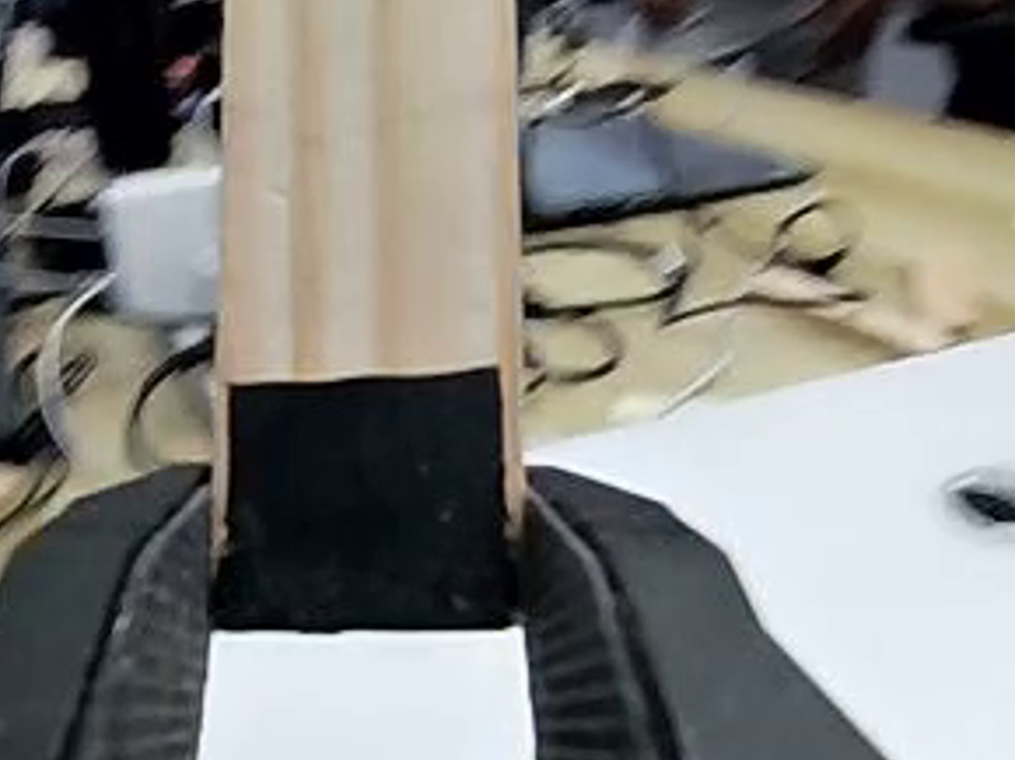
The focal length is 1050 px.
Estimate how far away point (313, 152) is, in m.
0.11
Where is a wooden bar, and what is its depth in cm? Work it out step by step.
Position in the image: (369, 19)
Edge pixels: (229, 115), (516, 115)
Size in pixels = 516 − 229 = 287 px
Actual size ≈ 3.0 cm
Distance from the camera = focal length × actual size ÷ size in pixels = 1050 × 3.0 ÷ 287 = 11.0 cm
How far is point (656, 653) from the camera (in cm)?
6.8
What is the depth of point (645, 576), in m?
0.07
